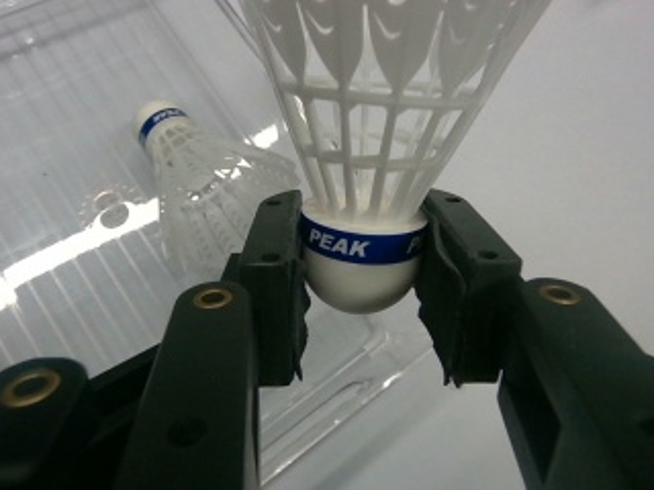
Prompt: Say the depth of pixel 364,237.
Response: Its depth is about 88 mm.

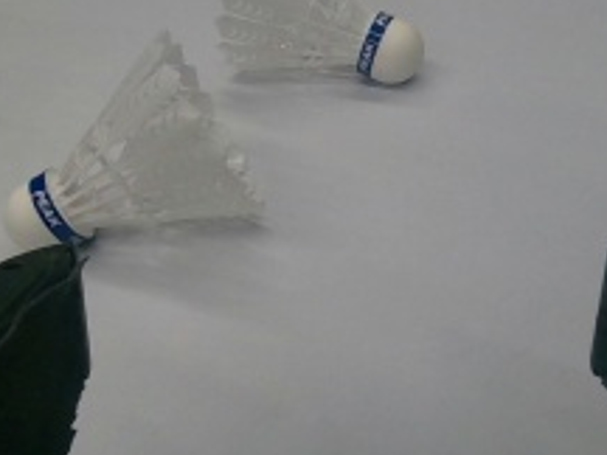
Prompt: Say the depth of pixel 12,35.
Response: Its depth is about 333 mm.

